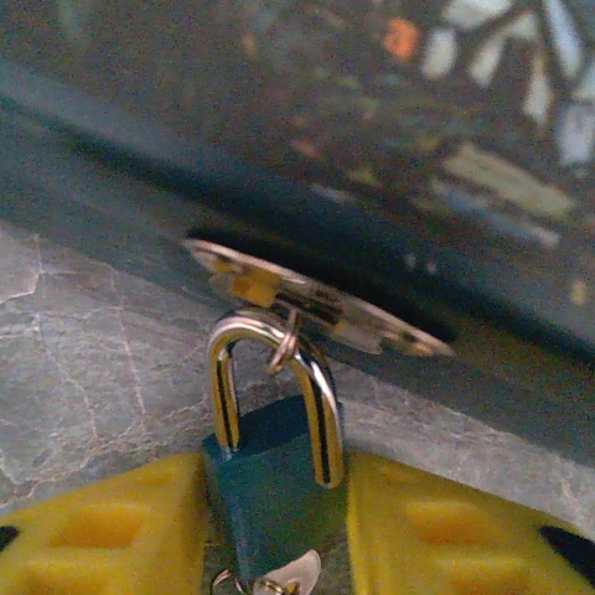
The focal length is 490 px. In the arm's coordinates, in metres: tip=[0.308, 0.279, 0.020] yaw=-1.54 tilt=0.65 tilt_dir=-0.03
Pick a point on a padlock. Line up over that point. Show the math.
Padlock: at (269, 490)
Where the gripper would land: (278, 475)
Error right in the picture ~ -0.002 m
Error up in the picture ~ 0.001 m
Picture right, in the arm's axes = (cos(yaw), sin(yaw)) = (cos(-1.54), sin(-1.54)) = (0.031, -1.000)
Picture up, in the arm's axes = (-sin(yaw), cos(yaw)) = (1.000, 0.031)
Move = error right * picture right + error up * picture up = -0.002 * (0.031, -1.000) + 0.001 * (1.000, 0.031) = (0.001, 0.002) m
Target = tip + move = (0.308, 0.279) + (0.001, 0.002) = (0.309, 0.281) m
Distance to move = sqrt(0.001**2 + 0.002**2) = 0.002 m
Already lined up (within 0.02 m)? 0.002 < 0.02, so yes
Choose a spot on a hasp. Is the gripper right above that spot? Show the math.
Hasp: at (309, 298)
Where the gripper would land: (278, 475)
Error right in the picture ~ 0.002 m
Error up in the picture ~ 0.028 m
Picture right, in the arm's axes = (cos(yaw), sin(yaw)) = (cos(-1.54), sin(-1.54)) = (0.031, -1.000)
Picture up, in the arm's axes = (-sin(yaw), cos(yaw)) = (1.000, 0.031)
Move = error right * picture right + error up * picture up = 0.002 * (0.031, -1.000) + 0.028 * (1.000, 0.031) = (0.028, -0.001) m
Target = tip + move = (0.308, 0.279) + (0.028, -0.001) = (0.336, 0.278) m
Distance to move = sqrt(0.028**2 + (-0.001)**2) = 0.028 m
Lined up (within 0.02 m)? 0.028 >= 0.02, so no
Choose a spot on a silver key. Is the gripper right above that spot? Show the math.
Silver key: at (290, 577)
Where the gripper would land: (278, 475)
Error right in the picture ~ 0.001 m
Error up in the picture ~ -0.017 m
Picture right, in the arm's axes = (cos(yaw), sin(yaw)) = (cos(-1.54), sin(-1.54)) = (0.031, -1.000)
Picture up, in the arm's axes = (-sin(yaw), cos(yaw)) = (1.000, 0.031)
Move = error right * picture right + error up * picture up = 0.001 * (0.031, -1.000) + (-0.017) * (1.000, 0.031) = (-0.017, -0.002) m
Target = tip + move = (0.308, 0.279) + (-0.017, -0.002) = (0.291, 0.277) m
Distance to move = sqrt((-0.017)**2 + (-0.002)**2) = 0.017 m
Lined up (within 0.02 m)? 0.017 < 0.02, so yes
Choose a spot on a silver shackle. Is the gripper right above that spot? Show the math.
Silver shackle: at (311, 372)
Where the gripper would land: (278, 475)
Error right in the picture ~ 0.004 m
Error up in the picture ~ 0.019 m
Picture right, in the arm's axes = (cos(yaw), sin(yaw)) = (cos(-1.54), sin(-1.54)) = (0.031, -1.000)
Picture up, in the arm's axes = (-sin(yaw), cos(yaw)) = (1.000, 0.031)
Move = error right * picture right + error up * picture up = 0.004 * (0.031, -1.000) + 0.019 * (1.000, 0.031) = (0.019, -0.003) m
Target = tip + move = (0.308, 0.279) + (0.019, -0.003) = (0.327, 0.276) m
Distance to move = sqrt(0.019**2 + (-0.003)**2) = 0.019 m
Lined up (within 0.02 m)? 0.019 < 0.02, so yes
